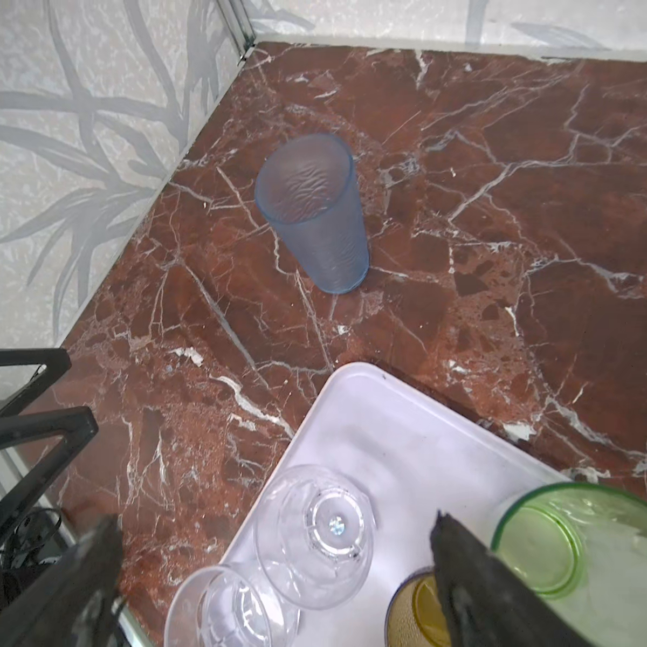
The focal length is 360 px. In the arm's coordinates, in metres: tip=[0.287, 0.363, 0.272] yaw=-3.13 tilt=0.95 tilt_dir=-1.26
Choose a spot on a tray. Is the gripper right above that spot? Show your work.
Tray: pixel (428, 463)
Where the gripper would land: (392, 514)
Gap right in the picture ≈ 0.034 m
Gap up in the picture ≈ 0.037 m
Picture right, in the arm's axes = (cos(yaw), sin(yaw)) = (cos(-3.13), sin(-3.13)) = (-1.000, -0.012)
Picture up, in the arm's axes = (-sin(yaw), cos(yaw)) = (0.012, -1.000)
Move = gap right × picture right + gap up × picture up = 0.034 × (-1.000, -0.012) + 0.037 × (0.012, -1.000) = (-0.034, -0.037) m
Target = tip + move = (0.287, 0.363) + (-0.034, -0.037) = (0.253, 0.326) m
Distance to move = √((-0.034)² + (-0.037)²) = 0.050 m
Lined up (within 0.02 m)? 0.050 ≥ 0.02, so no
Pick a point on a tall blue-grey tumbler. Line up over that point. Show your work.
Tall blue-grey tumbler: pixel (320, 243)
Where the gripper would land: (392, 514)
Gap right in the picture ≈ -0.022 m
Gap up in the picture ≈ 0.192 m
Picture right, in the arm's axes = (cos(yaw), sin(yaw)) = (cos(-3.13), sin(-3.13)) = (-1.000, -0.012)
Picture up, in the arm's axes = (-sin(yaw), cos(yaw)) = (0.012, -1.000)
Move = gap right × picture right + gap up × picture up = -0.022 × (-1.000, -0.012) + 0.192 × (0.012, -1.000) = (0.024, -0.192) m
Target = tip + move = (0.287, 0.363) + (0.024, -0.192) = (0.311, 0.171) m
Distance to move = √(0.024² + (-0.192)²) = 0.193 m
Lined up already (within 0.02 m)? 0.193 ≥ 0.02, so no
